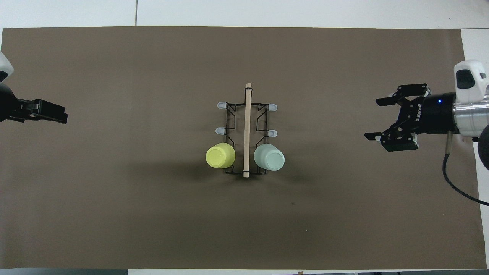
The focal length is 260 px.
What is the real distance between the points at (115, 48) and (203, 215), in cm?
63.1
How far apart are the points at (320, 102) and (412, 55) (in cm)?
35.2
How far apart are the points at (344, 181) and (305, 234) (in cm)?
21.0
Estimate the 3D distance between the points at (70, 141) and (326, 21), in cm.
95.0
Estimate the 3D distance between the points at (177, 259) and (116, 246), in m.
0.193
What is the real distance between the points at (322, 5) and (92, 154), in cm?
92.5
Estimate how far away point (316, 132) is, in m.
0.857
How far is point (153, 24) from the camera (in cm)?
90.0
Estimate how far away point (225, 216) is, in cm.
82.7
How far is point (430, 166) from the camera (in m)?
0.844
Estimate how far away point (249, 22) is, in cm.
90.7
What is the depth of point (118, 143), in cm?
84.9
